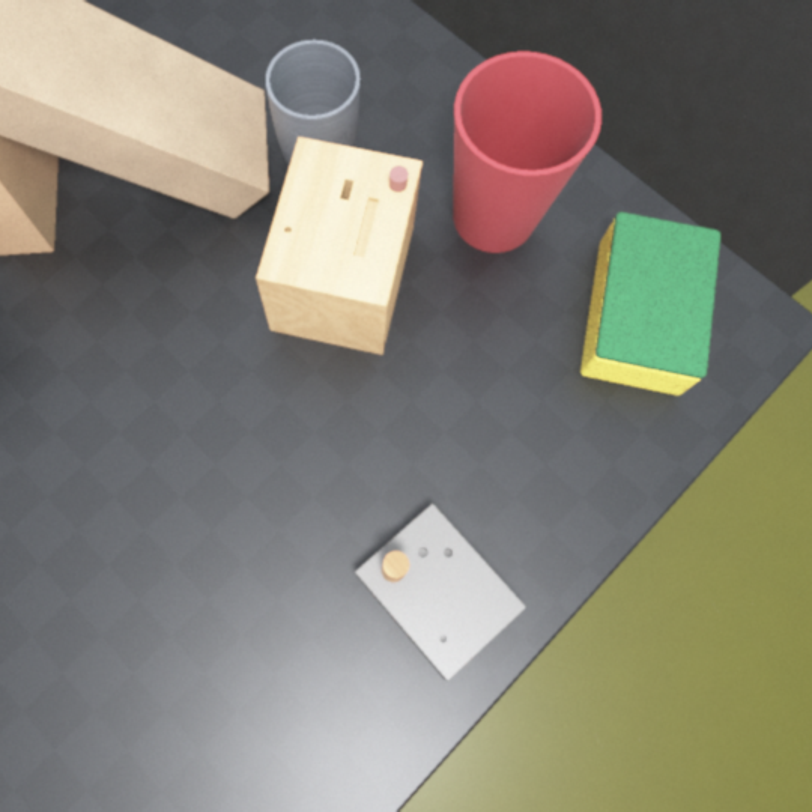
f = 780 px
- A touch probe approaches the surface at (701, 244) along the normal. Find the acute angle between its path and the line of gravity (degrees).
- Approximately 0 deg.
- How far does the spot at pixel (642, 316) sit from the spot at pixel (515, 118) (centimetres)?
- Approximately 14.8 centimetres.
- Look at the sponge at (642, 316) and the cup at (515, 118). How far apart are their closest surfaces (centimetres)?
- Approximately 4.1 centimetres.
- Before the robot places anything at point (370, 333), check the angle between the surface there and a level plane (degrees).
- Approximately 90 deg.
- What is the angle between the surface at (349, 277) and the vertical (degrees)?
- Approximately 90 deg.
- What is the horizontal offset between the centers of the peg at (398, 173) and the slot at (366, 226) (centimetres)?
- Approximately 3.4 centimetres.
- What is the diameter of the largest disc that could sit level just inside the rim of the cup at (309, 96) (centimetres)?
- Approximately 5.3 centimetres.
